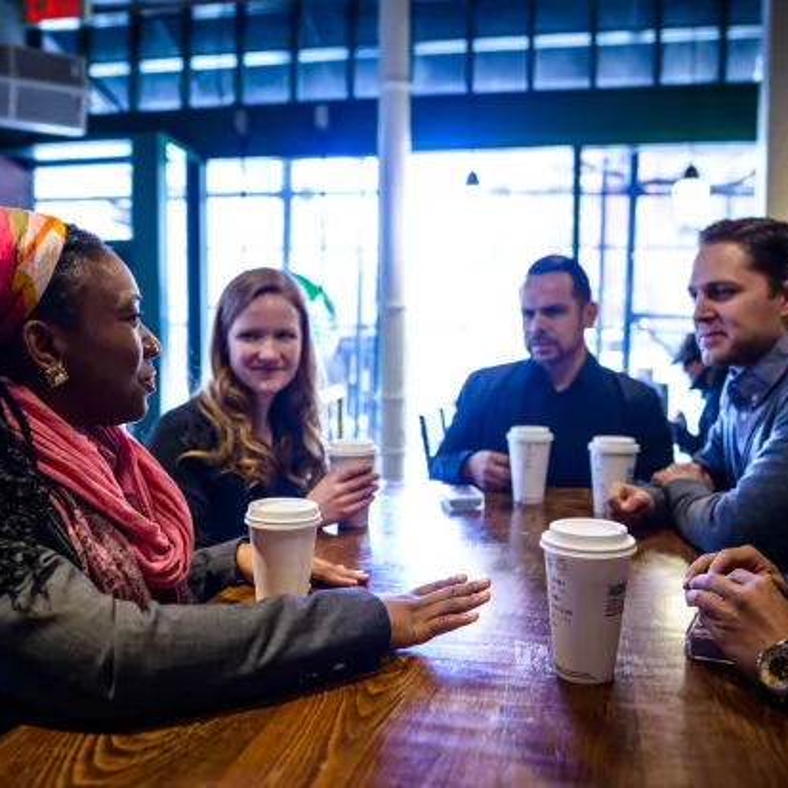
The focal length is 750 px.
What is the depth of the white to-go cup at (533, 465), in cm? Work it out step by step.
Endpoints: (530, 425), (530, 505)
True size: about 22.8 cm
Size in pixels = 505 - 425 = 80 px
Distance = focal length * true size / size in pixels = 750 * 22.8 / 80 = 213.8 cm
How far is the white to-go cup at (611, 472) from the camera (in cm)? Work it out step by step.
Endpoints: (604, 435), (610, 517)
True size: about 21.4 cm
Size in pixels = sqrt((610 - 604)^2 + (517 - 435)^2) = 82 px
Distance = focal length * true size / size in pixels = 750 * 21.4 / 82 = 195.7 cm
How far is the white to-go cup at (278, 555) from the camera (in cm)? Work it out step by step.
Endpoints: (281, 497), (281, 596)
True size: about 16.1 cm
Size in pixels = 596 - 497 = 99 px
Distance = focal length * true size / size in pixels = 750 * 16.1 / 99 = 122.0 cm
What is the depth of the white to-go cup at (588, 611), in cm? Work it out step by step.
Endpoints: (588, 517), (588, 684)
True size: about 22.3 cm
Size in pixels = 684 - 517 = 167 px
Distance = focal length * true size / size in pixels = 750 * 22.3 / 167 = 100.1 cm
